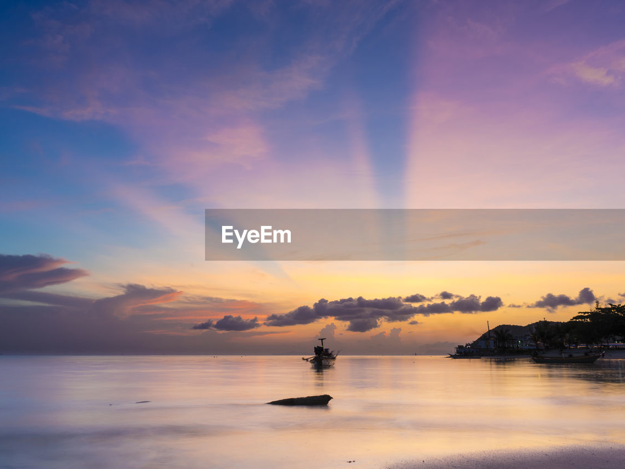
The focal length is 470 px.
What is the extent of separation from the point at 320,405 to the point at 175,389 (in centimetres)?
3156

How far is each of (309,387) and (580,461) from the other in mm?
49287

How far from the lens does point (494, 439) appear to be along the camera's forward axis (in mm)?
24237

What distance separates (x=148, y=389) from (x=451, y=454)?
5300 cm

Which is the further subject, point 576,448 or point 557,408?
point 557,408

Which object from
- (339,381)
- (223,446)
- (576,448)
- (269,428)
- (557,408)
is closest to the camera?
(576,448)

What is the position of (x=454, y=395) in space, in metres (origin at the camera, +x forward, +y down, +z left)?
(53.03, 18.18, -15.96)

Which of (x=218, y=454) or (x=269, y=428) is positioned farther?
(x=269, y=428)

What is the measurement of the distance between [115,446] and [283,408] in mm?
14699

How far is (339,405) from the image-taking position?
134ft

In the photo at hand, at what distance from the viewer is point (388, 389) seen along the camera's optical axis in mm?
62657

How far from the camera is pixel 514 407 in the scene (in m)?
38.4

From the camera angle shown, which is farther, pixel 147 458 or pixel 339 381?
pixel 339 381

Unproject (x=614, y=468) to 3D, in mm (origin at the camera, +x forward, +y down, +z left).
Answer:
(16731, 8341, -10704)

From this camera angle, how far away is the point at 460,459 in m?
19.4

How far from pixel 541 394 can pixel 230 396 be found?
110 ft

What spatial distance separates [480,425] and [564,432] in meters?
4.95

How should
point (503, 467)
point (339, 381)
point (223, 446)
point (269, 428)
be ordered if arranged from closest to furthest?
point (503, 467), point (223, 446), point (269, 428), point (339, 381)

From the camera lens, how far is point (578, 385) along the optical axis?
57913 millimetres

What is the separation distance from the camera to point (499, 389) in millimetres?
57026

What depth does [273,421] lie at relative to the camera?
31.6 metres

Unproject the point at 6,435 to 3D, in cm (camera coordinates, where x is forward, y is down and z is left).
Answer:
(3041, 1307, 1985)

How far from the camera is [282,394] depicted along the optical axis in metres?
54.3
